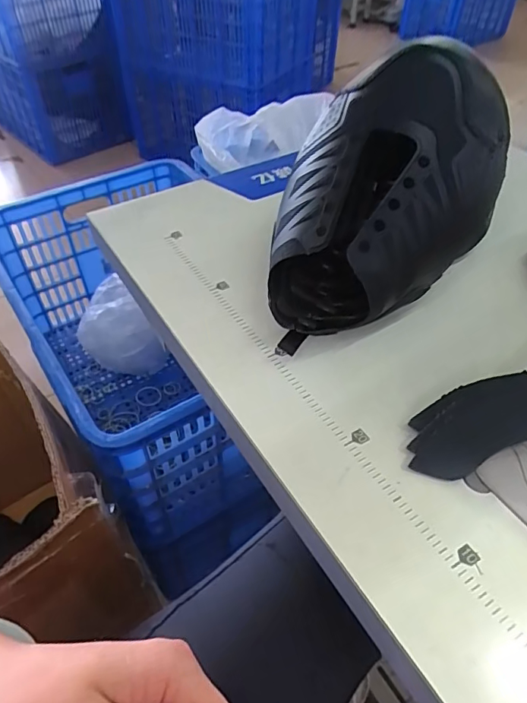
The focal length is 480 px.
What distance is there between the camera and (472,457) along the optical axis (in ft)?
1.058

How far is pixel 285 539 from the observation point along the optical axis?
0.406 metres

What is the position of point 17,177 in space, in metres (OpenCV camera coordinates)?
(-1.147, -0.808, 2.270)

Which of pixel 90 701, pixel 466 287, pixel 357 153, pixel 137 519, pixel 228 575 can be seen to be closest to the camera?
pixel 90 701

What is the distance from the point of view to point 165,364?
98.5 cm

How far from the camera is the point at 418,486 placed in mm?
316

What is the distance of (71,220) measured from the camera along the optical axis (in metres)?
1.009

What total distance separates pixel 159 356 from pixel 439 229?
0.694 m

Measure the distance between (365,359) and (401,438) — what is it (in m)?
0.080

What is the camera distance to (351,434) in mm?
345

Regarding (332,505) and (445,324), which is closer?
(332,505)

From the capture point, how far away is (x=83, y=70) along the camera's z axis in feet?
7.293

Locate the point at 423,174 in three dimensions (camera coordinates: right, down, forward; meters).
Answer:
(0.115, -0.127, 0.357)

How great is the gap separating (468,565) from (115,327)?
2.469 ft

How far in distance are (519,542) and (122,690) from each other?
0.240m

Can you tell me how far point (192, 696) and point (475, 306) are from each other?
0.376m

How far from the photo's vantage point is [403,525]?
299mm

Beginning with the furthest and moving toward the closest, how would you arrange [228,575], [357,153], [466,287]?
[466,287], [228,575], [357,153]

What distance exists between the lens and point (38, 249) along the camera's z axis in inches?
37.94

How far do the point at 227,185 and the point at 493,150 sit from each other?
334 mm

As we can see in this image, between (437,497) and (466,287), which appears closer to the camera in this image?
(437,497)

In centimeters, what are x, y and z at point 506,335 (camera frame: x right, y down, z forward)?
(20.4, -1.3, 41.1)

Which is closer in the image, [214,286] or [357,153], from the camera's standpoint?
[357,153]
